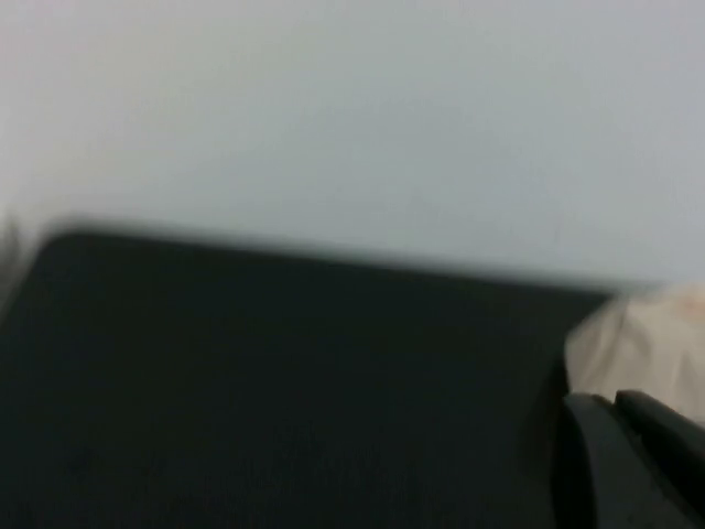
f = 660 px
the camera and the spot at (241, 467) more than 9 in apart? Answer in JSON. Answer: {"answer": true}
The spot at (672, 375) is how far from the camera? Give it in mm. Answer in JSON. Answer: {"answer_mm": 448}
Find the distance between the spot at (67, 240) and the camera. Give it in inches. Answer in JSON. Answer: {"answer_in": 22.1}
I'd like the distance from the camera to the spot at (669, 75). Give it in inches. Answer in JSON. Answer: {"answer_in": 20.2}
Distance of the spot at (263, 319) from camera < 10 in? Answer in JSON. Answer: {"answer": false}
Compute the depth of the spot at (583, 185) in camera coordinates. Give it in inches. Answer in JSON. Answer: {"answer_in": 22.5}
